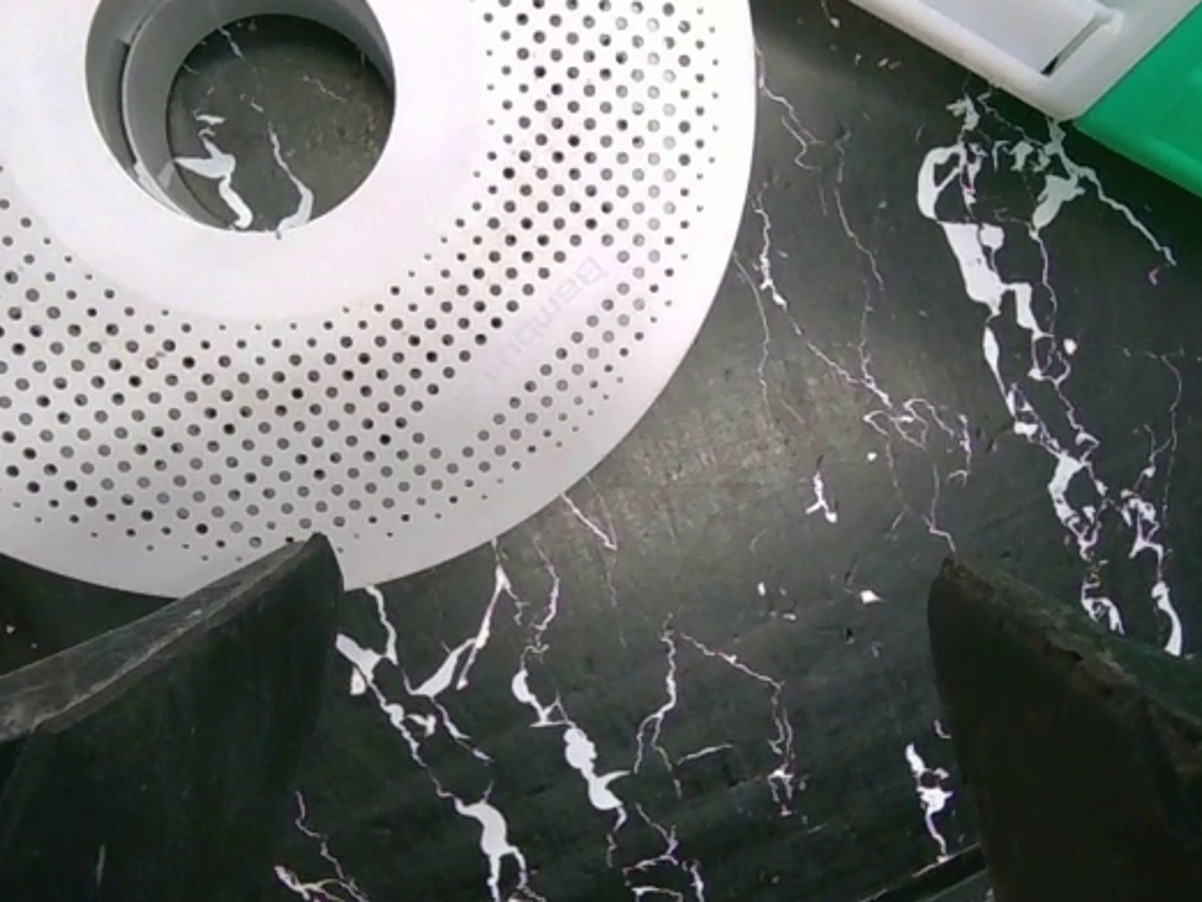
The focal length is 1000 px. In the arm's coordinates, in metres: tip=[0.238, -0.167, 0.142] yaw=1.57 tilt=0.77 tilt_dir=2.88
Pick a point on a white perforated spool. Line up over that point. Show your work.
White perforated spool: pixel (153, 391)
Going straight down, the gripper lands at: (560, 492)
Offset right in the picture ≈ -0.077 m
Offset up in the picture ≈ 0.023 m
Picture right, in the arm's axes = (cos(yaw), sin(yaw)) = (cos(1.57), sin(1.57)) = (0.001, 1.000)
Picture up, in the arm's axes = (-sin(yaw), cos(yaw)) = (-1.000, 0.001)
Move = offset right × picture right + offset up × picture up = -0.077 × (0.001, 1.000) + 0.023 × (-1.000, 0.001) = (-0.023, -0.077) m
New position = tip + move = (0.238, -0.167) + (-0.023, -0.077) = (0.215, -0.244) m
Distance to move = √((-0.023)² + (-0.077)²) = 0.080 m
Already lined up (within 0.02 m)? 0.080 ≥ 0.02, so no
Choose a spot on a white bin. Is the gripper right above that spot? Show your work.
White bin: pixel (1043, 26)
Going straight down, the gripper lands at: (560, 492)
Offset right in the picture ≈ 0.124 m
Offset up in the picture ≈ 0.106 m
Picture right, in the arm's axes = (cos(yaw), sin(yaw)) = (cos(1.57), sin(1.57)) = (0.001, 1.000)
Picture up, in the arm's axes = (-sin(yaw), cos(yaw)) = (-1.000, 0.001)
Move = offset right × picture right + offset up × picture up = 0.124 × (0.001, 1.000) + 0.106 × (-1.000, 0.001) = (-0.106, 0.124) m
New position = tip + move = (0.238, -0.167) + (-0.106, 0.124) = (0.132, -0.043) m
Distance to move = √((-0.106)² + 0.124²) = 0.163 m
Lined up (within 0.02 m)? 0.163 ≥ 0.02, so no
